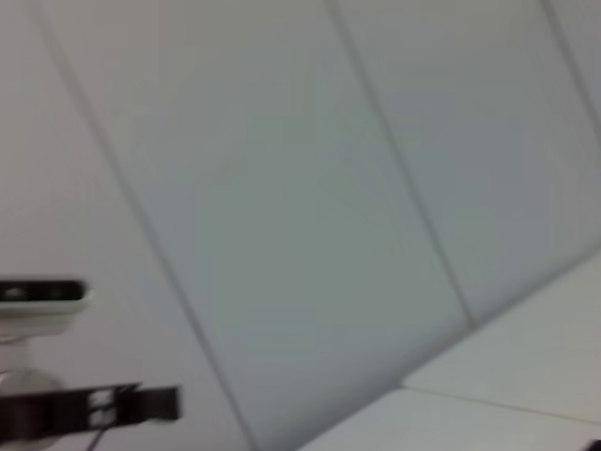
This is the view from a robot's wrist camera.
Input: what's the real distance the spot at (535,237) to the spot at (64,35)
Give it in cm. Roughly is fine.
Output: About 78 cm.
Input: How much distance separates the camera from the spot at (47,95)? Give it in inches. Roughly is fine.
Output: About 34 in from the camera.
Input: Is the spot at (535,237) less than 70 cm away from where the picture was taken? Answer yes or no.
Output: No.
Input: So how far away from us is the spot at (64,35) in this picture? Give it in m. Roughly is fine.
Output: Estimated at 0.86 m.
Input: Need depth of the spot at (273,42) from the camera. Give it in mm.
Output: 956 mm, roughly.
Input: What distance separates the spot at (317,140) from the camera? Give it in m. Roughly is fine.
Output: Maybe 0.98 m.
